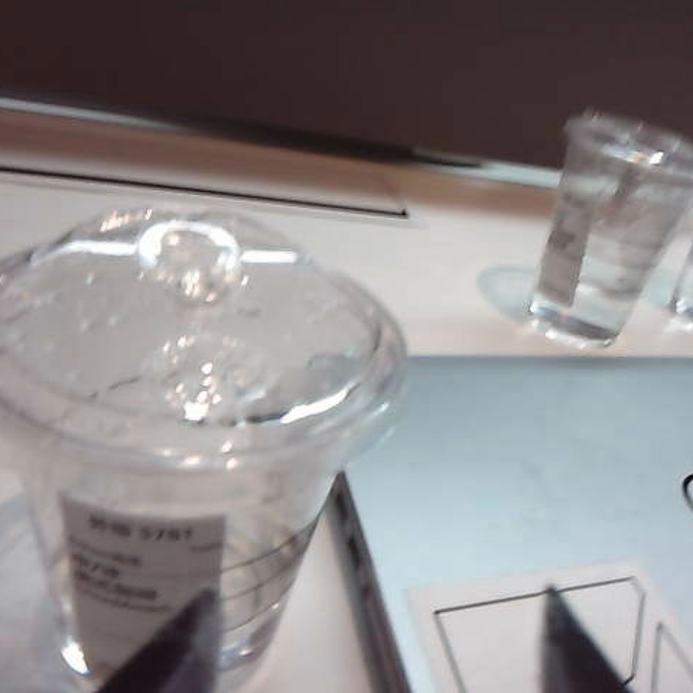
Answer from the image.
- the white label at <139, 566> offset from fingertips along pointing direction: 3.0 centimeters.
- the tall cup at <178, 378> horizontal side vs hand: Left.
- lateral correction for the white label at <139, 566>: 5.2 centimeters to the left.
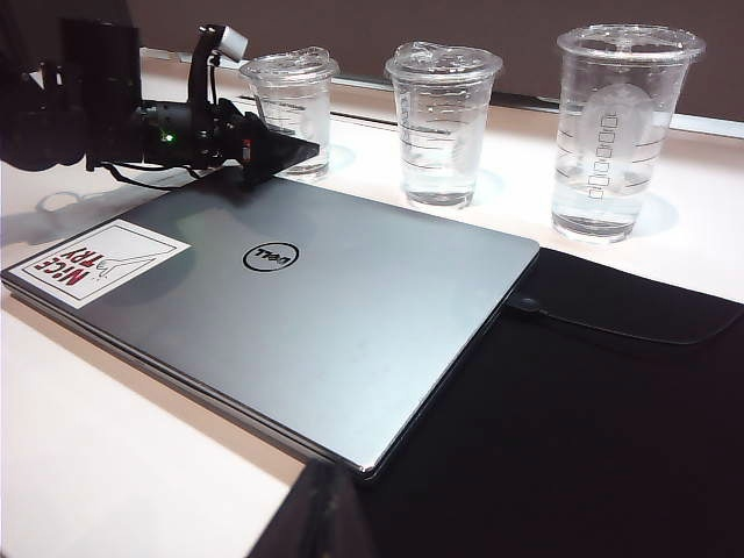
- the laptop offset from fingertips along pointing direction: 19.9 centimeters.
- the white sticker horizontal side vs hand: Left.
- lateral correction for the laptop: 3.4 centimeters to the left.
